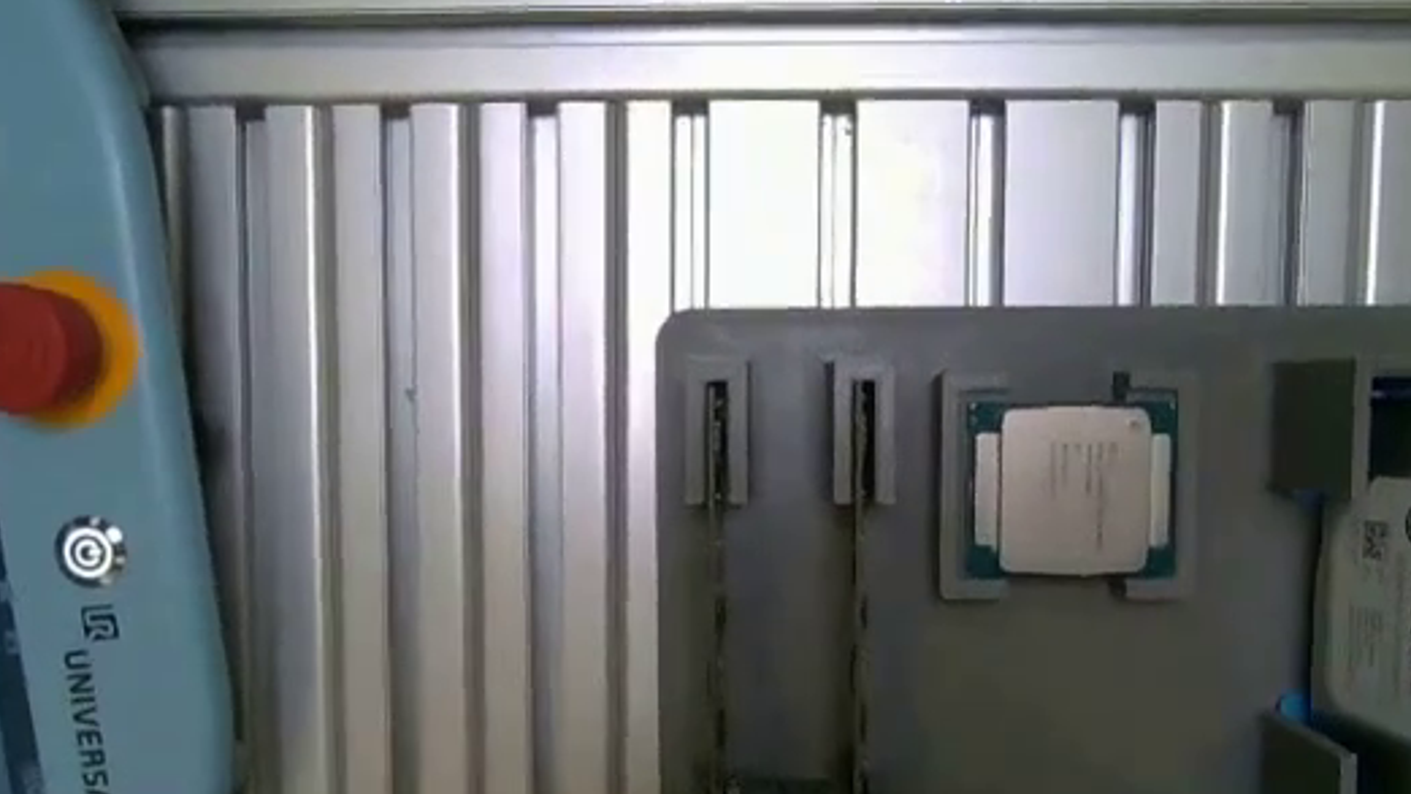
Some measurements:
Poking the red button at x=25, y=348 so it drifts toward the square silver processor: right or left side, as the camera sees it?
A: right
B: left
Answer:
B
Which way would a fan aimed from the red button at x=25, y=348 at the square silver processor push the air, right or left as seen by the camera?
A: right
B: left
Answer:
A
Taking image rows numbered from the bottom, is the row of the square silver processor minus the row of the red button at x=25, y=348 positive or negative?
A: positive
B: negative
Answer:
B
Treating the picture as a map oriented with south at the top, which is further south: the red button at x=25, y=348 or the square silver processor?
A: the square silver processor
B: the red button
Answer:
B
